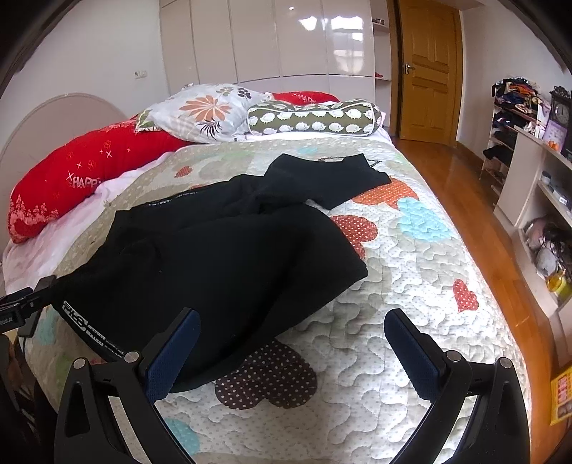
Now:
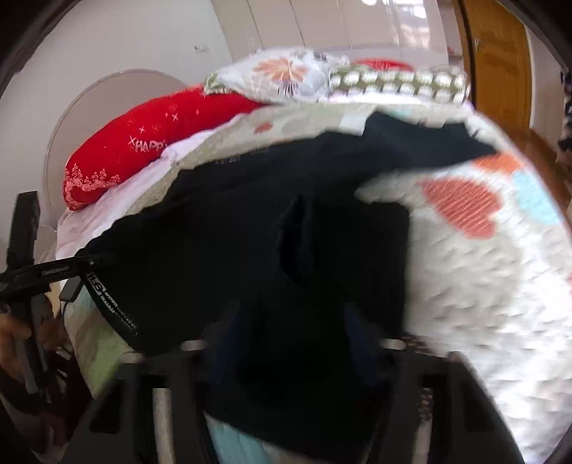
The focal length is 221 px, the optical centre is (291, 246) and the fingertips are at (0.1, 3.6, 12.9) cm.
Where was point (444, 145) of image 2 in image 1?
[343, 177]
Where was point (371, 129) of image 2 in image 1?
[276, 170]
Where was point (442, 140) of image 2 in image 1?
[341, 173]
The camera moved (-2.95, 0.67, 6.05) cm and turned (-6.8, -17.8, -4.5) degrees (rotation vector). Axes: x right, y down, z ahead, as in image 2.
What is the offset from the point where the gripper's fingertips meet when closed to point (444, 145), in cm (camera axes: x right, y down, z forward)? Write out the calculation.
In image 1: (343, 177)
Lens distortion: too large to triangulate
Estimated depth ≈ 19.8 cm
Right of the camera ≈ 18.4 cm
Down from the camera ≈ -12.2 cm
From the fingertips = (right, down, depth) - fingertips = (18.4, -12.2, 19.8) - (0.1, 3.6, 12.9) = (18.3, -15.8, 6.9) cm
Would closing now pinch that exact spot? no
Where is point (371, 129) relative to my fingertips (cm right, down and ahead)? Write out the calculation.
In image 1: (276, 170)
Lens distortion: too large to triangulate
Estimated depth ≈ 24.9 cm
Right of the camera ≈ 10.6 cm
Down from the camera ≈ -15.6 cm
From the fingertips = (right, down, depth) - fingertips = (10.6, -15.6, 24.9) - (0.1, 3.6, 12.9) = (10.5, -19.2, 12.0) cm
Would closing now pinch that exact spot? no
